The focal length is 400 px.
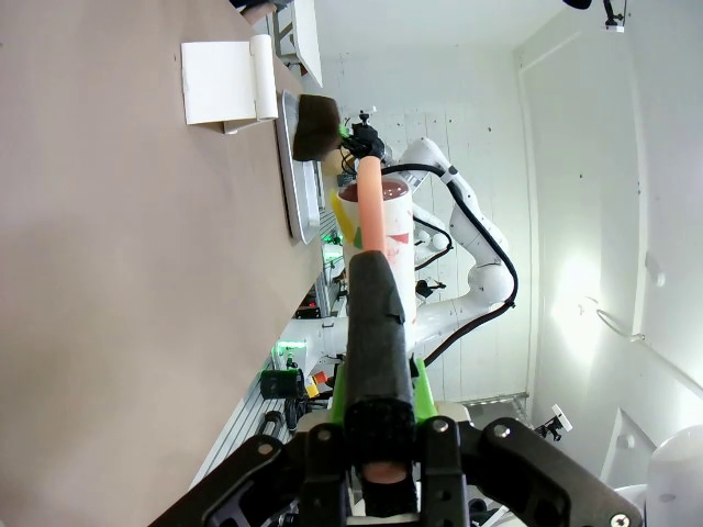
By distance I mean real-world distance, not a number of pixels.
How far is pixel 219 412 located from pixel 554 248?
3.938m

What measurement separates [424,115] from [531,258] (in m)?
2.081

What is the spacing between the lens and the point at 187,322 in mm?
383

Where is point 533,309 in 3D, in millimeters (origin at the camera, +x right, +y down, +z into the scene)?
(2123, 305, 4532)

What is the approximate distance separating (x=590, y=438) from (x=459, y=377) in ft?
6.987

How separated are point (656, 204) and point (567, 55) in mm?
1694

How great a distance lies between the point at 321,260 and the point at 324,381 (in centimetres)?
41.9

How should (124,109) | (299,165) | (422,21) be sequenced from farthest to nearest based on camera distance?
(422,21)
(299,165)
(124,109)

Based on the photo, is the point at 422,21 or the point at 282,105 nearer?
the point at 282,105

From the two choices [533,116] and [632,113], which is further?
[533,116]

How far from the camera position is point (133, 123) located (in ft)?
0.960

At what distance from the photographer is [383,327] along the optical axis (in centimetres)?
13.0

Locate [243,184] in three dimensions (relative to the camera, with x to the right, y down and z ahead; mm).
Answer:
(-181, -155, 588)

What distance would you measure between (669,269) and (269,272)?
2.257 metres

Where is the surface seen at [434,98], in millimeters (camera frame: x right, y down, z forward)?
(858, -2131, 4160)

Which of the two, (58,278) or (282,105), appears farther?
(282,105)

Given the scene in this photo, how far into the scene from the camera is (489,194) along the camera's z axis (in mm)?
4345

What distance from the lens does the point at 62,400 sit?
19.5 centimetres

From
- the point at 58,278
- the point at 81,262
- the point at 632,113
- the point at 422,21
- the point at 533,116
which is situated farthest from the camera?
the point at 533,116

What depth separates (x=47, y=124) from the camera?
18.7 cm

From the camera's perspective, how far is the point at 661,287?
1.899 meters

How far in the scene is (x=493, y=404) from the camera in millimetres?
4798

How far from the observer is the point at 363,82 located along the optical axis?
4.229 m
